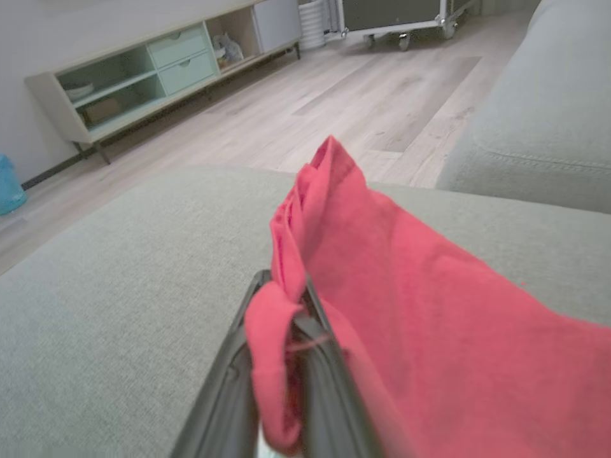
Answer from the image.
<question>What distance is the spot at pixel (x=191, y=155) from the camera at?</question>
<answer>Around 155.2 cm</answer>
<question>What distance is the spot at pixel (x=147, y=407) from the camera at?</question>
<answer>Around 17.5 cm</answer>
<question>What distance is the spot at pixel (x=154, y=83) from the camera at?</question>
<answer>Around 186.3 cm</answer>
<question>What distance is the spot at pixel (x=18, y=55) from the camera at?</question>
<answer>Around 151.2 cm</answer>
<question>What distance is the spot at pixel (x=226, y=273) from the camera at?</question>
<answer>Around 25.7 cm</answer>
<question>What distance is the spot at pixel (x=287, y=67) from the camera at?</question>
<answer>Around 265.8 cm</answer>
